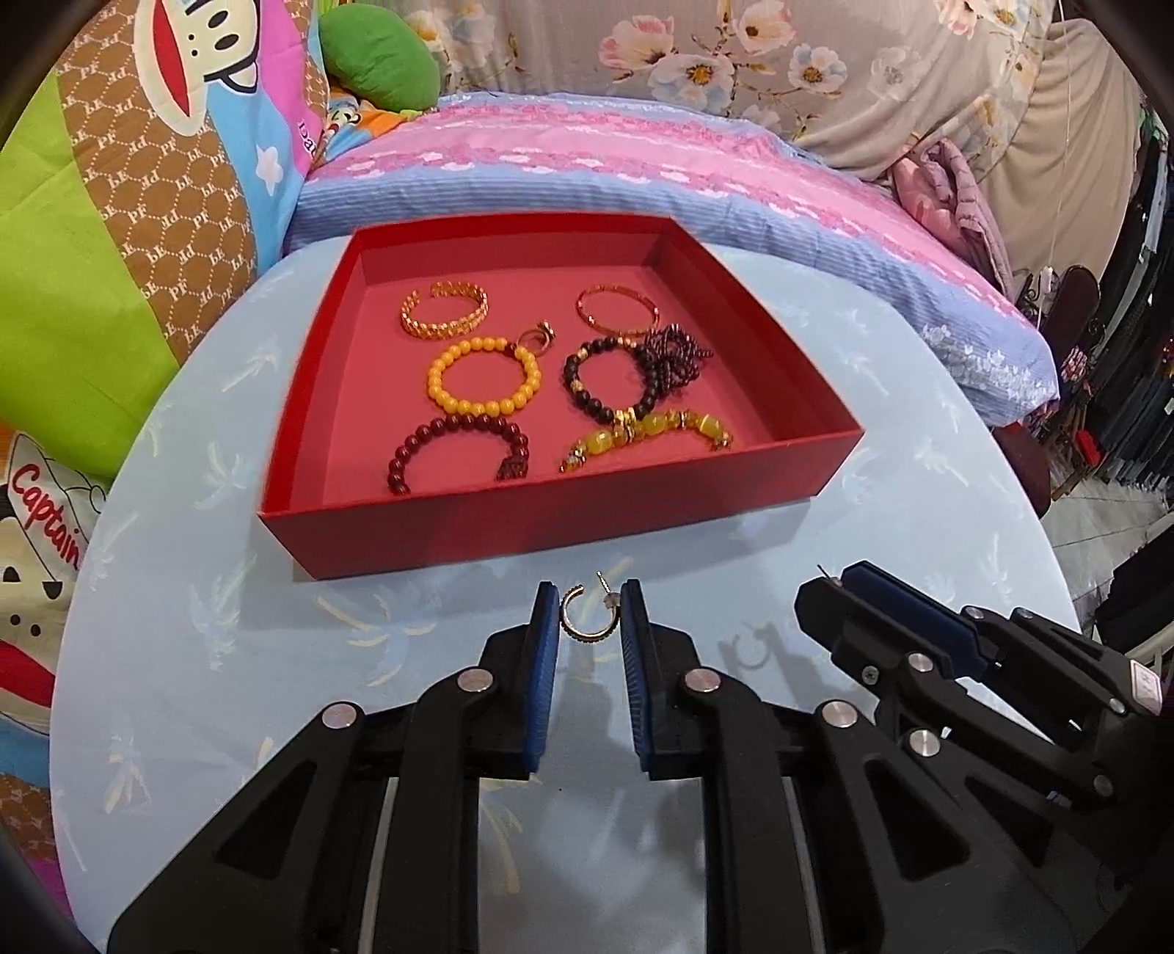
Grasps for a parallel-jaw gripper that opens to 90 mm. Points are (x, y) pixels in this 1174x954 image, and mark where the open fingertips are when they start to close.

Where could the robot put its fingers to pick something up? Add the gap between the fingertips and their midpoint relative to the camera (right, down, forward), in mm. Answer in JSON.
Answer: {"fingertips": [[386, 321], [504, 304]], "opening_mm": 80, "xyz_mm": [-93, -108, 271]}

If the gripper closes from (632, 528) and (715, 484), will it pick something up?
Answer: No

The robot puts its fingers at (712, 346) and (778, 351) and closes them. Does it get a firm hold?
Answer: Yes

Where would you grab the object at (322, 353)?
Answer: [[722, 445], [827, 525]]

